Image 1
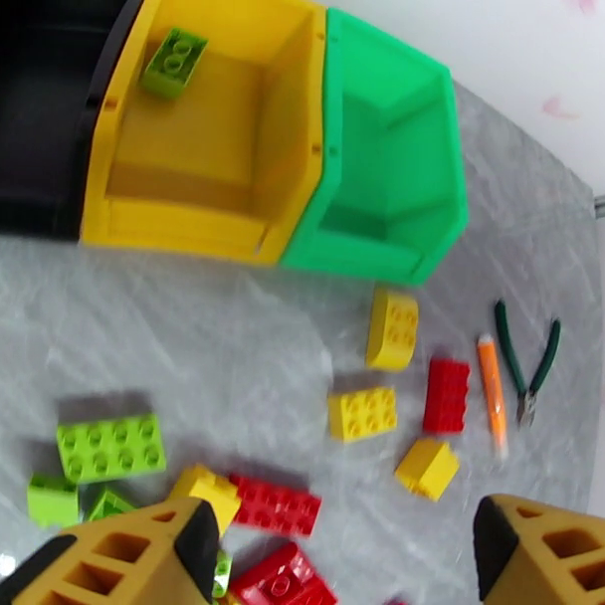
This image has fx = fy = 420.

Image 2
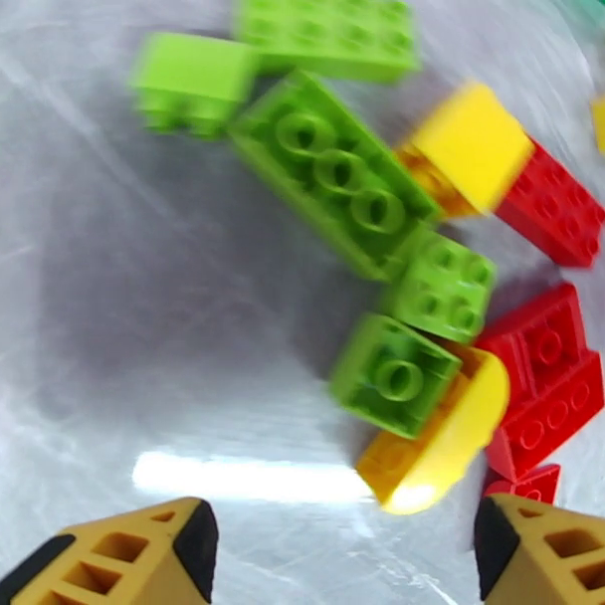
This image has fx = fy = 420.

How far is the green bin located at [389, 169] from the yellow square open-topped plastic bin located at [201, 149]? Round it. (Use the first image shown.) 16 centimeters
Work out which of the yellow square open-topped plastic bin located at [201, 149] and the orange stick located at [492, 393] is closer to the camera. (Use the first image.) the yellow square open-topped plastic bin
